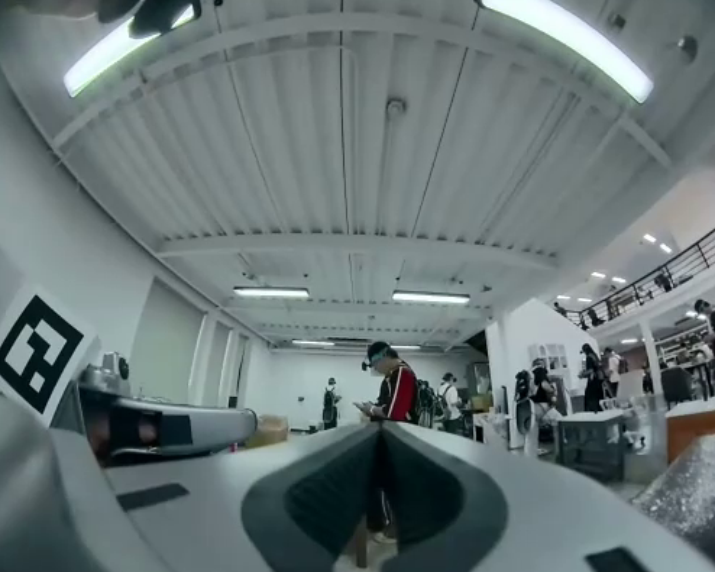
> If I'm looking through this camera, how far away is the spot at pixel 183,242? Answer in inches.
98.8in.
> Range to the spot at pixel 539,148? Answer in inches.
50.4in.
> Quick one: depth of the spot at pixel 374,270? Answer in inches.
121.9in.
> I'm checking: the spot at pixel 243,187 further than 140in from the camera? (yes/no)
No.
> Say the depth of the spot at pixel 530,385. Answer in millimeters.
1946mm.
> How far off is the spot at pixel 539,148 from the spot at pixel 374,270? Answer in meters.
2.341m.
